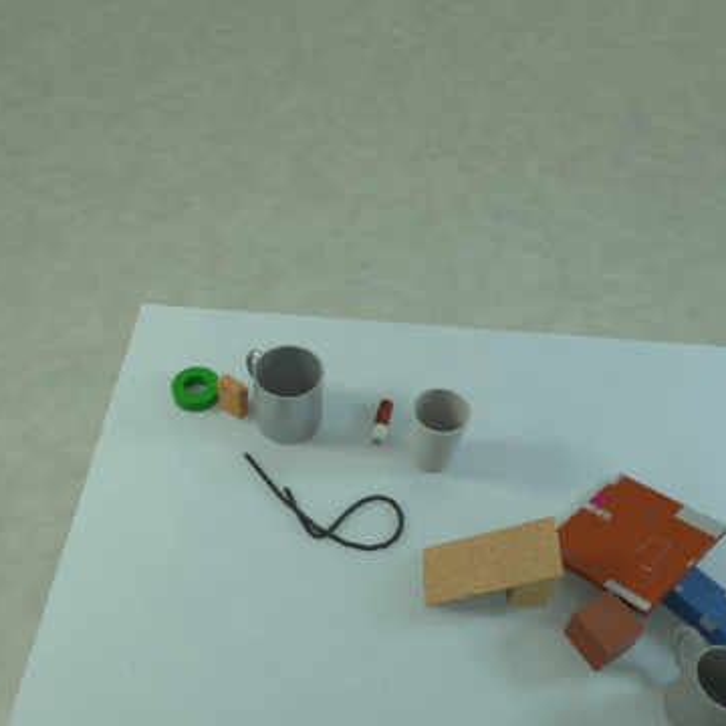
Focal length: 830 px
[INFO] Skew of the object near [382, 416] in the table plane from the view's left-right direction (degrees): 76
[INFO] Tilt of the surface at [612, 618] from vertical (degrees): 90
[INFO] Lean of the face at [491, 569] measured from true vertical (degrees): 56
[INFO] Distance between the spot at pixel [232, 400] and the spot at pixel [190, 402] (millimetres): 61
